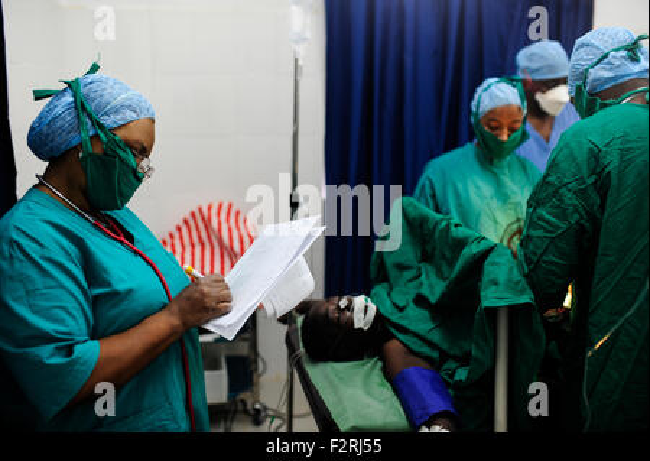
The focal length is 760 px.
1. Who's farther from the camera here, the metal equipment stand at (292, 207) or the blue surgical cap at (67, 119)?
the metal equipment stand
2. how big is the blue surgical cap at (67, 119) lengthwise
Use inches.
9.2 inches
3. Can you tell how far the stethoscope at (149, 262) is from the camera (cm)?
158.1 centimeters
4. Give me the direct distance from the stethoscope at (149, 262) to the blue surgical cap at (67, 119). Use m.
0.329 meters
